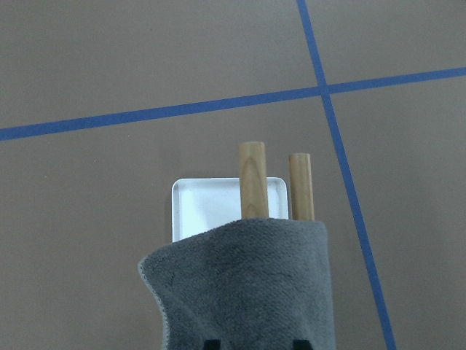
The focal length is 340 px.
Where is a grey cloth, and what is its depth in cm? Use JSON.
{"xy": [245, 284], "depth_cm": 16.0}
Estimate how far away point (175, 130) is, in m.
0.312
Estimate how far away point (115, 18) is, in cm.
31.5
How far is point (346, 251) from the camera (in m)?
0.331
